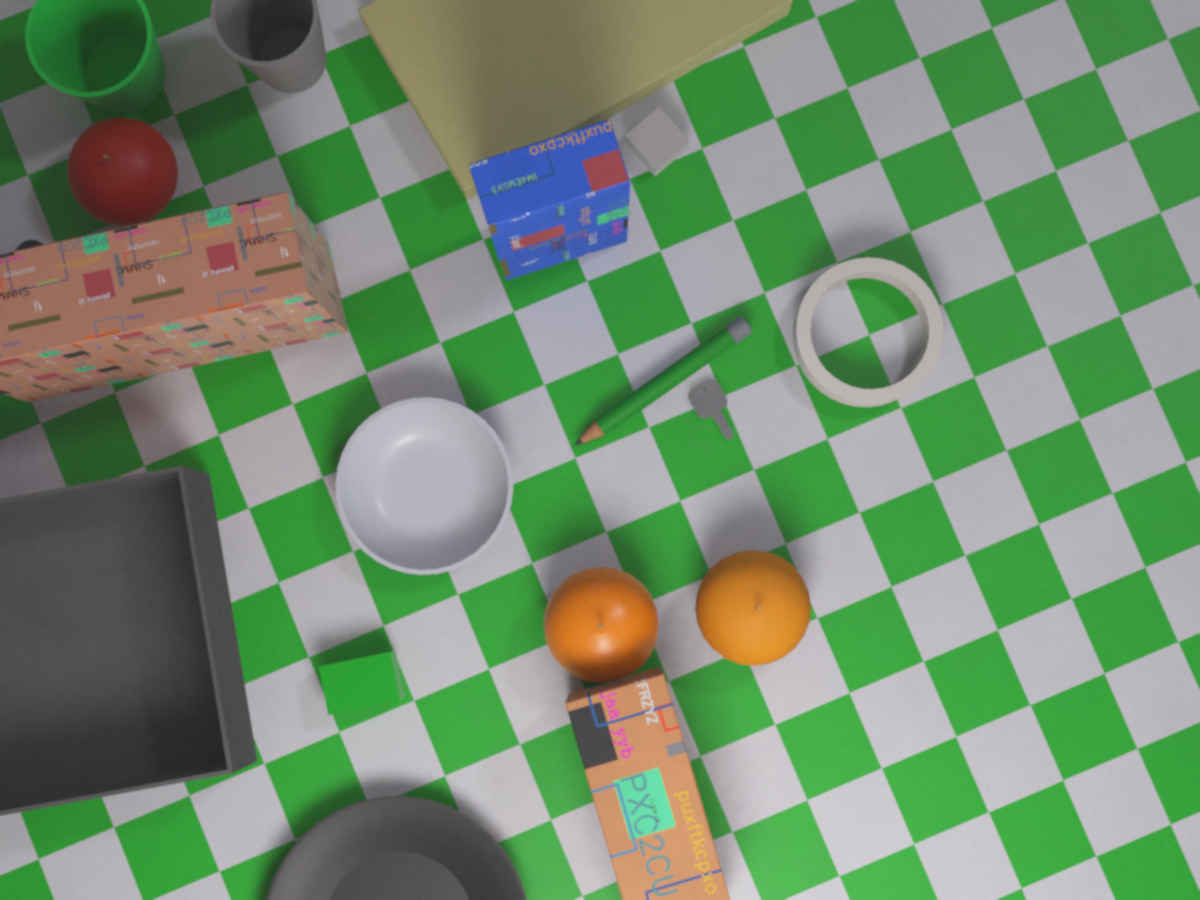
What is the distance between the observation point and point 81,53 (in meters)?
1.190

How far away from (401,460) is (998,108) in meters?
0.455

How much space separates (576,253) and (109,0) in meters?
0.336

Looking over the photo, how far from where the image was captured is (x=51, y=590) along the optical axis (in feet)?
3.854

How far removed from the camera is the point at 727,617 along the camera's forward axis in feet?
3.649

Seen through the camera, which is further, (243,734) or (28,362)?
(243,734)

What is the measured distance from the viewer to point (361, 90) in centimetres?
120.2

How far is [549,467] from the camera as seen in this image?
118.2 centimetres

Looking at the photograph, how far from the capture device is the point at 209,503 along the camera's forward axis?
1.166m

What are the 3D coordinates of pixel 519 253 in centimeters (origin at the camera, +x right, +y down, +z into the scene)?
(-4.9, -12.1, 111.7)

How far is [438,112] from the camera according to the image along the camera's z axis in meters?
1.170

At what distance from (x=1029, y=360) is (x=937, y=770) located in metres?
0.272

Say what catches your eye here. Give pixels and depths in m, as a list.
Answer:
- cup (273, 40): 1.200 m

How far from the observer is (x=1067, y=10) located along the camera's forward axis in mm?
1204

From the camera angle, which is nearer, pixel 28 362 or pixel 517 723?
pixel 28 362

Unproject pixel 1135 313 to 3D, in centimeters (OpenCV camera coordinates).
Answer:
(35.0, -8.9, 118.8)

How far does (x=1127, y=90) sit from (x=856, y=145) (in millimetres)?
183
